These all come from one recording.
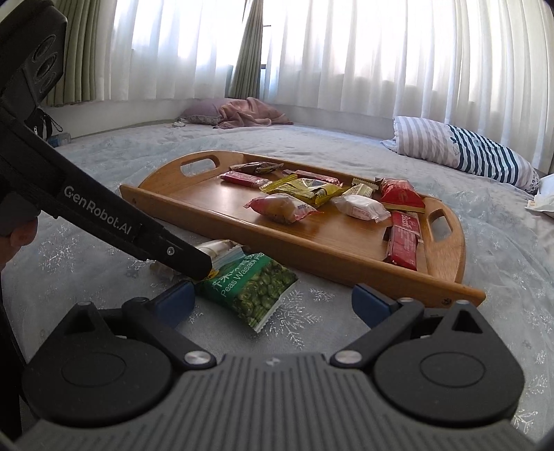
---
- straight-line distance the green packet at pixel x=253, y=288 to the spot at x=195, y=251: 37 mm
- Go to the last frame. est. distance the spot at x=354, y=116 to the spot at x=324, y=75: 349 mm
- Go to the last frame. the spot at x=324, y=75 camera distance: 1526 mm
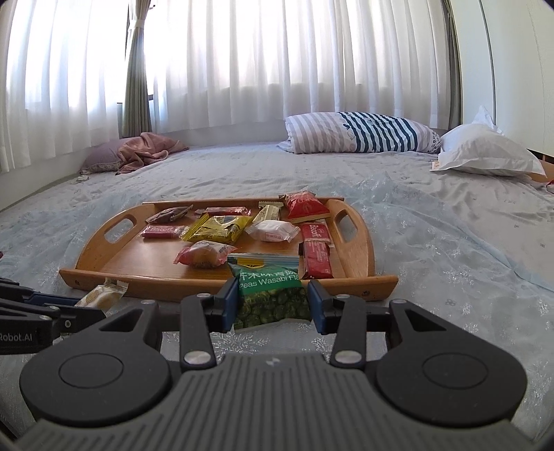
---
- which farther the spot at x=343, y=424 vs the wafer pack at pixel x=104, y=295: The wafer pack at pixel x=104, y=295
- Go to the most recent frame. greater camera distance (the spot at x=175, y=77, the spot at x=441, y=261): The spot at x=175, y=77
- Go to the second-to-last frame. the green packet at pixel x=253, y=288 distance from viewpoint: 133 mm
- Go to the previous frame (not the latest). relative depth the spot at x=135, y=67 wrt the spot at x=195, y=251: 809 mm
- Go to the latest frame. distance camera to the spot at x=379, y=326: 85 mm
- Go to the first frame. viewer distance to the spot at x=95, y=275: 156 mm
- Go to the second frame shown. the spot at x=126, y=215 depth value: 377 mm
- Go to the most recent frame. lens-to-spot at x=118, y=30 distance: 1198 mm
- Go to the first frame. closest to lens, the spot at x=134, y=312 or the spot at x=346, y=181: The spot at x=134, y=312
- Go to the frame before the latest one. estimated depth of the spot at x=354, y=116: 1555 mm
